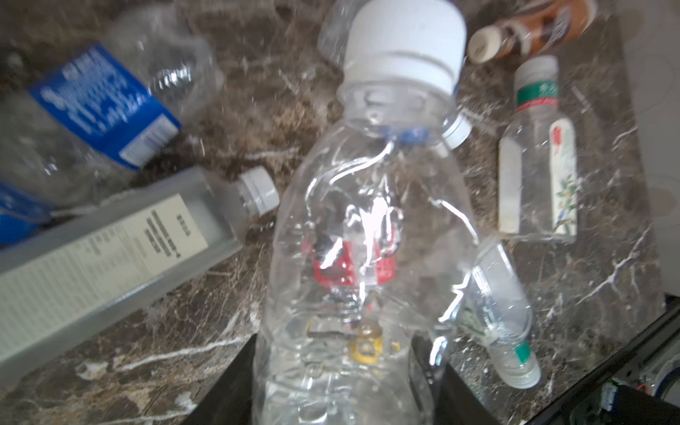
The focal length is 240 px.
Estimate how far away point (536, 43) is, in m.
0.29
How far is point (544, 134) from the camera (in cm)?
25.8
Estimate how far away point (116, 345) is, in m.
0.17
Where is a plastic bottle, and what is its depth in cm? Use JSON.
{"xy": [79, 276], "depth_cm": 11.9}
